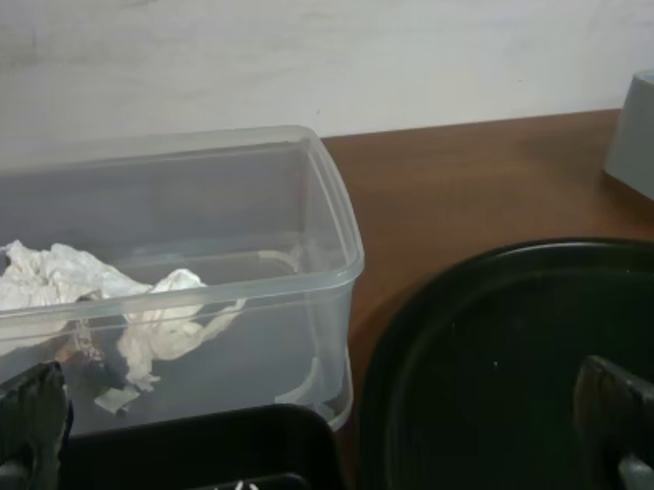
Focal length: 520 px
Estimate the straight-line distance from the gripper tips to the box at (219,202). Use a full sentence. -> The separation between the fingertips and the box at (219,202) measures 12.7 inches.
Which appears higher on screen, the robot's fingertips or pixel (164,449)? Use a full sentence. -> The robot's fingertips are higher in the picture.
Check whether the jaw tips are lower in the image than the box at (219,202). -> Yes.
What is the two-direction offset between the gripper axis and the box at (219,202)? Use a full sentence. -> To line the gripper up with the box at (219,202) in its own frame, it should move 3.2 inches left and 4.2 inches down.
